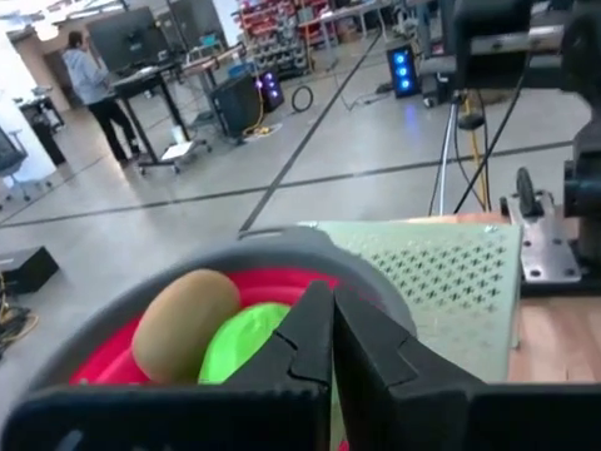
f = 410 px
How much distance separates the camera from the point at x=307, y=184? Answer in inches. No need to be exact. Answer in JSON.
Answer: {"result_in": 113}
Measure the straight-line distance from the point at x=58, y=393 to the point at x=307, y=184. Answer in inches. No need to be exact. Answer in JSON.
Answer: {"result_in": 112}
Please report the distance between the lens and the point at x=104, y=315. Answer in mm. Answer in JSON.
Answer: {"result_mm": 244}
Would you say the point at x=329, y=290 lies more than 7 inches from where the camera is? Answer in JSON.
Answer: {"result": false}
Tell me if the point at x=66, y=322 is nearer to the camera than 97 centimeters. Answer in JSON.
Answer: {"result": false}
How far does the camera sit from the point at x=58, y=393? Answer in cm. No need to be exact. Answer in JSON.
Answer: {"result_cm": 3}
